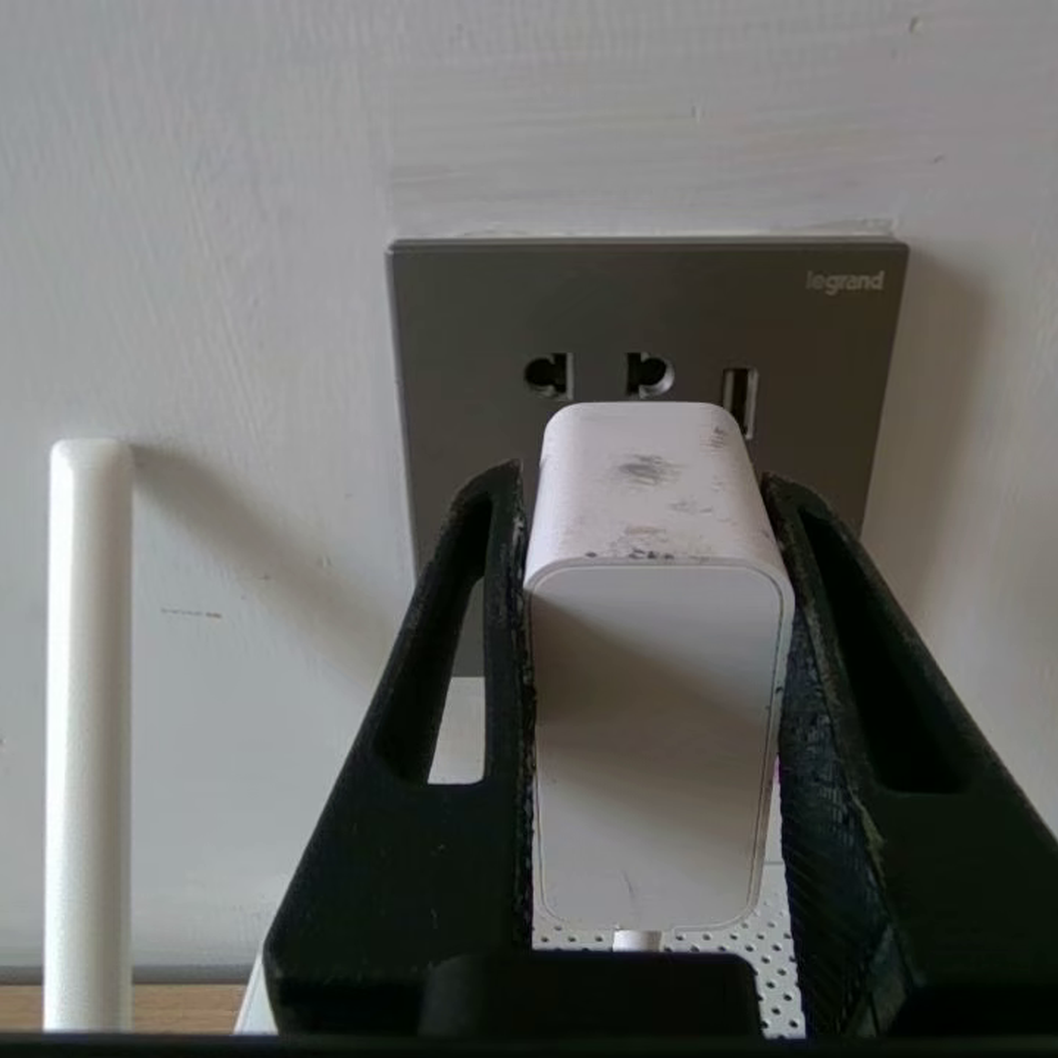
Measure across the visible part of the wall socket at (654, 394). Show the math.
Physical size: about 8.3 cm
Endpoints: (398, 402), (885, 388)
Size in the image = sqrt((885 - 398)^2 + (402 - 388)^2) = 487 px
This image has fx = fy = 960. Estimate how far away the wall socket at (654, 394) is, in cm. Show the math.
Distance = focal length * physical size / size in the image = 960 * 8.3 / 487 = 16.4 cm
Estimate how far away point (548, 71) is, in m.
0.15
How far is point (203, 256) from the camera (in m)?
0.16
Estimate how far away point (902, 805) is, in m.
0.08
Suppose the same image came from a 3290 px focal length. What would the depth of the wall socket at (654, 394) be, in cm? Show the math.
Distance = focal length * physical size / size in the image = 3290 * 8.3 / 487 = 56.1 cm
